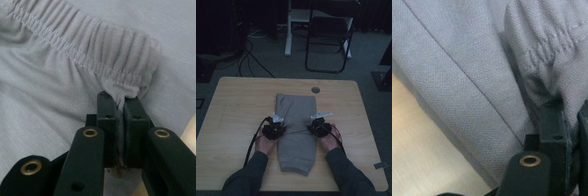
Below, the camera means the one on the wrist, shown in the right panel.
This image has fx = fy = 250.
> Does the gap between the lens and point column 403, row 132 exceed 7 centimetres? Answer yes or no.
Yes.
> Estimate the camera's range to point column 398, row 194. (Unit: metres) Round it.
~0.11 metres.
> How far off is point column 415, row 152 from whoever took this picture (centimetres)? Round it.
~12 centimetres.
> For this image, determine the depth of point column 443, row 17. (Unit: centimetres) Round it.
~11 centimetres.
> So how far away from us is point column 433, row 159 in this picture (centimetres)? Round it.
~11 centimetres.
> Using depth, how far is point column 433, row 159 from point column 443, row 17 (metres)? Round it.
~0.06 metres.
